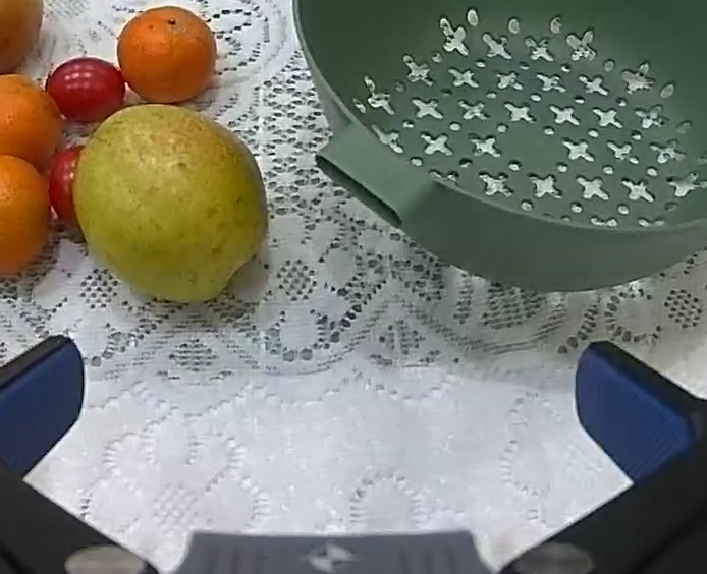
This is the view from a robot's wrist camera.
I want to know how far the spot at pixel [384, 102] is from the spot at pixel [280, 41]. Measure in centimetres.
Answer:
roughly 6.6 cm
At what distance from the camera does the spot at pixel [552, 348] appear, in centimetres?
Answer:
roughly 27.3 cm
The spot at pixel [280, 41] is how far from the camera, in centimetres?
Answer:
roughly 35.4 cm
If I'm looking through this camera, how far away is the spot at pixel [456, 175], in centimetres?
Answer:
roughly 30.9 cm
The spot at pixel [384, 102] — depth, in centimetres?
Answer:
roughly 32.9 cm
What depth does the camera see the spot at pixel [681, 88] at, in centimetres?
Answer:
roughly 31.8 cm
